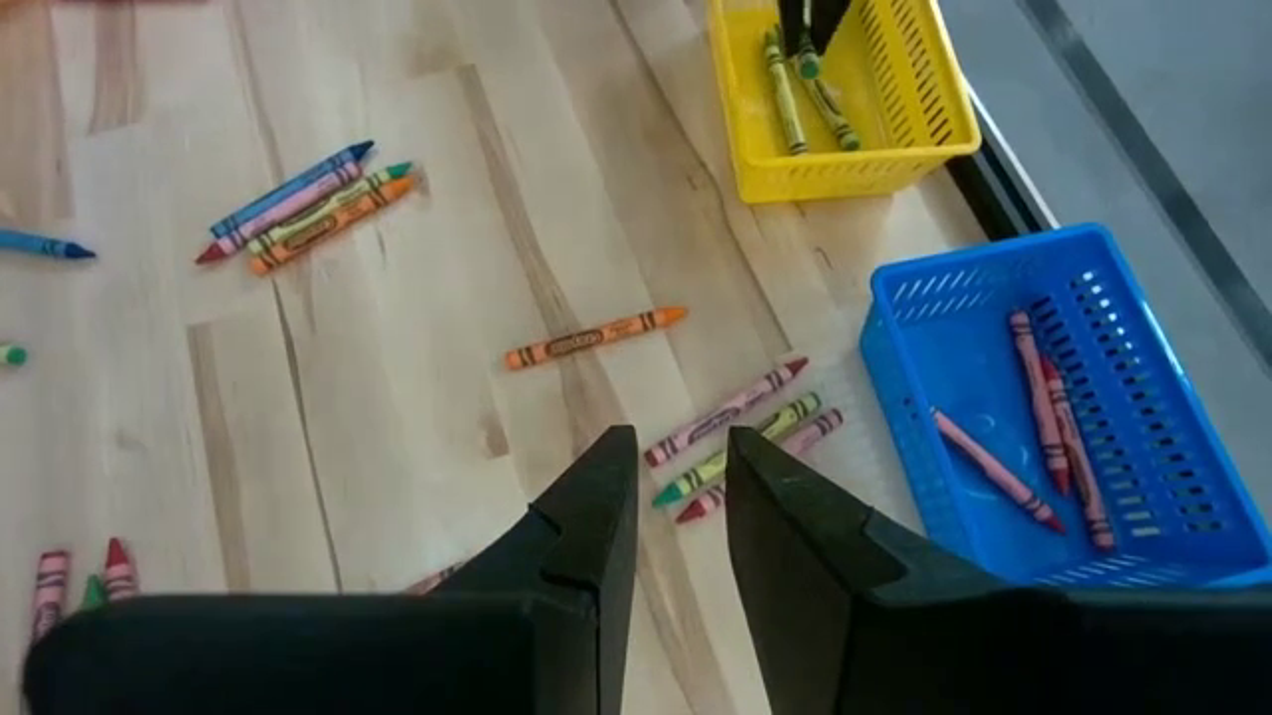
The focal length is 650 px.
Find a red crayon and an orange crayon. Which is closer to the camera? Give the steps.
Red crayon: pixel (54, 559), depth ≈ 27.1 cm
Orange crayon: pixel (368, 201), depth ≈ 33.0 cm
Depths: 27.1 < 33.0
Closer to the camera: red crayon
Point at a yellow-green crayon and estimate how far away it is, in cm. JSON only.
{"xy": [704, 475], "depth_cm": 29.1}
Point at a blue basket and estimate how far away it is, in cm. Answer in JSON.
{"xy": [939, 348], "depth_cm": 31.8}
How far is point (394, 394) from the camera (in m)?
0.305
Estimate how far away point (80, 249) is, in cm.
31.7
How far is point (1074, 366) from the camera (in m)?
0.304
